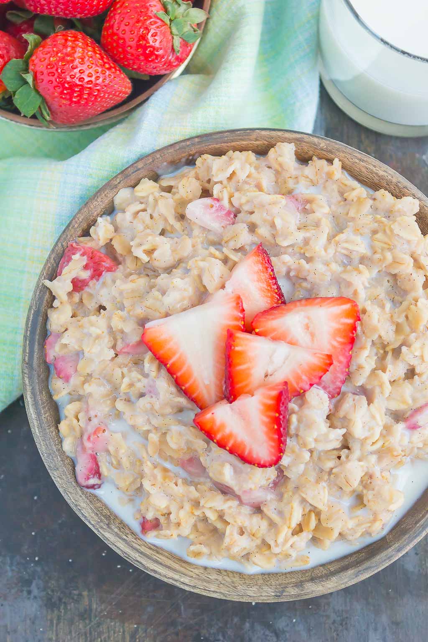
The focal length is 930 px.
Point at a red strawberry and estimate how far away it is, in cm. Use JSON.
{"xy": [197, 346], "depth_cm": 31.1}
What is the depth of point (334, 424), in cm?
31.5
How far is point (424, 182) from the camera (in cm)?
40.7
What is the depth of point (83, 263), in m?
0.332
